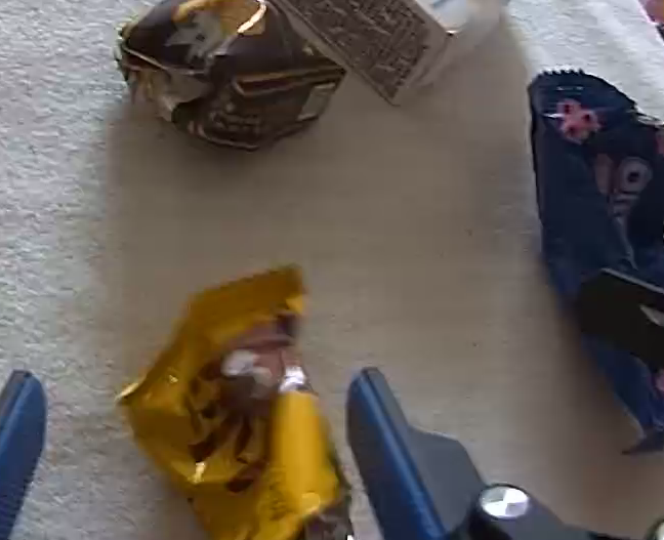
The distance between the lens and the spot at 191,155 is 17 cm.
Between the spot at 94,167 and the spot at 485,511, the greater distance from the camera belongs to the spot at 94,167.
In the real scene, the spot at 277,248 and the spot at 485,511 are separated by 10 cm, point to point.
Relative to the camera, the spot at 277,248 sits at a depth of 17 cm.
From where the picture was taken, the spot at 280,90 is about 15 cm away.
